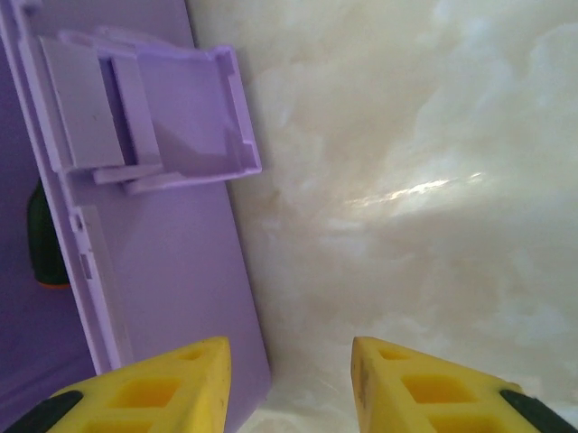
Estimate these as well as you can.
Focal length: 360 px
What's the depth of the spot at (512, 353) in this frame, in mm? Roughly 108 mm.
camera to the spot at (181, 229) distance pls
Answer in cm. Its depth is about 12.4 cm.
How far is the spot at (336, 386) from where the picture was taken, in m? I'd say 0.144 m.
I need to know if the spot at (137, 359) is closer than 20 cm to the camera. yes
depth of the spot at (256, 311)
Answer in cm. The depth is 15.8 cm.
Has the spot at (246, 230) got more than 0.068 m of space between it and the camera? yes
